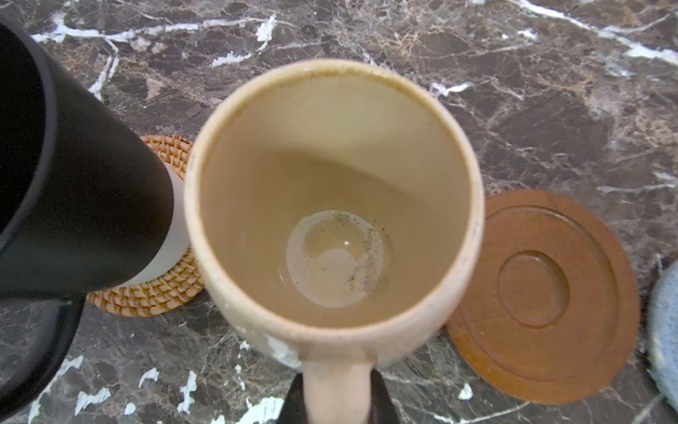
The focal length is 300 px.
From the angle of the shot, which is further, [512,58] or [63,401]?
[512,58]

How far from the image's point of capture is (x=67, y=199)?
0.279ft

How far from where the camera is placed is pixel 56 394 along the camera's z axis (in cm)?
16.4

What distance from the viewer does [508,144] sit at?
195mm

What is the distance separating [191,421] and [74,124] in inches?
6.05

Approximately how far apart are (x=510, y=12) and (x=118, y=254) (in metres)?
0.275

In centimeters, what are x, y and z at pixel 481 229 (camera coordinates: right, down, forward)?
(3.8, 0.5, 8.0)

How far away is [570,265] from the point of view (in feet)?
0.559

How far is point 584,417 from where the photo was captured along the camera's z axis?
162mm

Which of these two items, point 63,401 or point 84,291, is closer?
point 84,291

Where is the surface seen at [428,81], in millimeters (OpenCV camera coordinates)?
(60, -82, 204)

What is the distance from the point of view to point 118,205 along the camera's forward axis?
0.107 meters

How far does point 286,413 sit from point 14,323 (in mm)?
208

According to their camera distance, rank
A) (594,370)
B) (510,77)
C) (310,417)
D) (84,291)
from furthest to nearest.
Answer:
(510,77)
(594,370)
(84,291)
(310,417)

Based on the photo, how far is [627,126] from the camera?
197mm

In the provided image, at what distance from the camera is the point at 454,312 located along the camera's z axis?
16.4 centimetres

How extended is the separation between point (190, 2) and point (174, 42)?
33mm

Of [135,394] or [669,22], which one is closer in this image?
[135,394]

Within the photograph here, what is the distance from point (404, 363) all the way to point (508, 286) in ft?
0.235

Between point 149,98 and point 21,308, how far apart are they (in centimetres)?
14.4

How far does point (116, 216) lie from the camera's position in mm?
108

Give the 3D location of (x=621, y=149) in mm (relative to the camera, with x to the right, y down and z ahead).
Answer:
(180, -37, 194)

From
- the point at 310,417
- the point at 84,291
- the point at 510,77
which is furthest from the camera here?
the point at 510,77
